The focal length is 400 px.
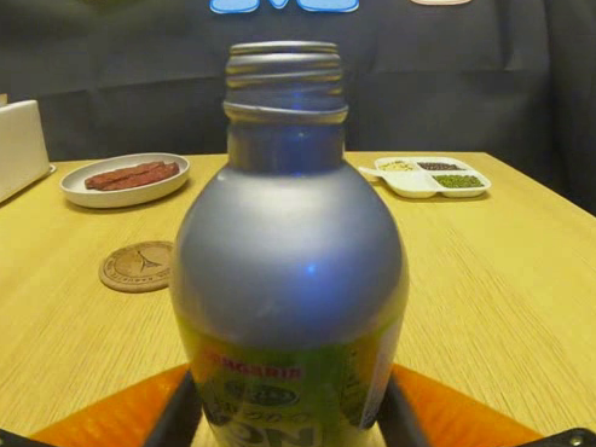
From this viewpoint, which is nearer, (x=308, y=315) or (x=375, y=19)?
(x=308, y=315)

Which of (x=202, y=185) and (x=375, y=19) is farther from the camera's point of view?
(x=375, y=19)

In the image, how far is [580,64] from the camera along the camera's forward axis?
22.84 inches

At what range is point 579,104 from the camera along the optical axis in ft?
2.016

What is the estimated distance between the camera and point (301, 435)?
10.1 cm

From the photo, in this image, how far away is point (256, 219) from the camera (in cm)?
8.6

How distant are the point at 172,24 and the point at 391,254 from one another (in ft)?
2.826

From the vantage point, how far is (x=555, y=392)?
6.95 inches

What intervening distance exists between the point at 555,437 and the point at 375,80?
83.7 cm

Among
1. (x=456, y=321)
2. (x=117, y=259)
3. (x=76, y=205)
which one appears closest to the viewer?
(x=456, y=321)

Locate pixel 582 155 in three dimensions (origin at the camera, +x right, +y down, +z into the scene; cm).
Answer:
(57.5, -15.4, 63.9)

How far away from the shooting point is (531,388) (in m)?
0.184

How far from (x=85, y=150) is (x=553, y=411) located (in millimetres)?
977

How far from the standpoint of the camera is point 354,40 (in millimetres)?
758

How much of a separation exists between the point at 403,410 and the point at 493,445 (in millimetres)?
35

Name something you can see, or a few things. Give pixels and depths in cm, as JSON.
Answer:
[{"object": "bottle", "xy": [287, 272], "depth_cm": 8.3}, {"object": "table", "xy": [536, 308], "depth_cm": 25.7}]

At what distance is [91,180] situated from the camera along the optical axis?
54.4 centimetres

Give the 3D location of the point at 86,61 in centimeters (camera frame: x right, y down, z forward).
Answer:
(-48.6, -42.7, 74.5)
